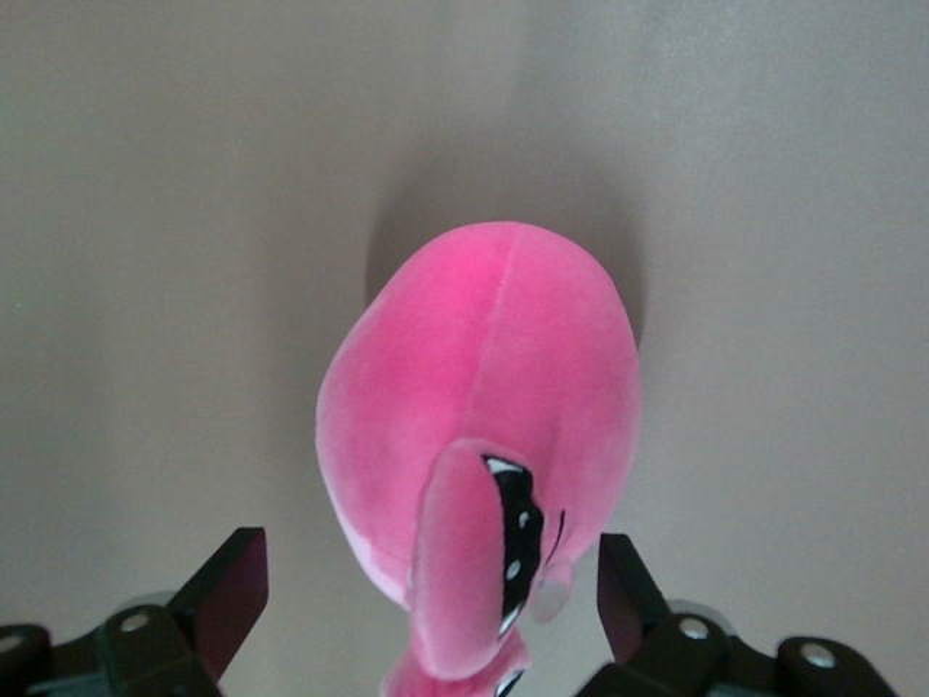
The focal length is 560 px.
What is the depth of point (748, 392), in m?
0.28
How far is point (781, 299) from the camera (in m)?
0.26
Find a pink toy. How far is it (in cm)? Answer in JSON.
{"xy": [479, 405], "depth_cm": 17.3}
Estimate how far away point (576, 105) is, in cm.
25.0
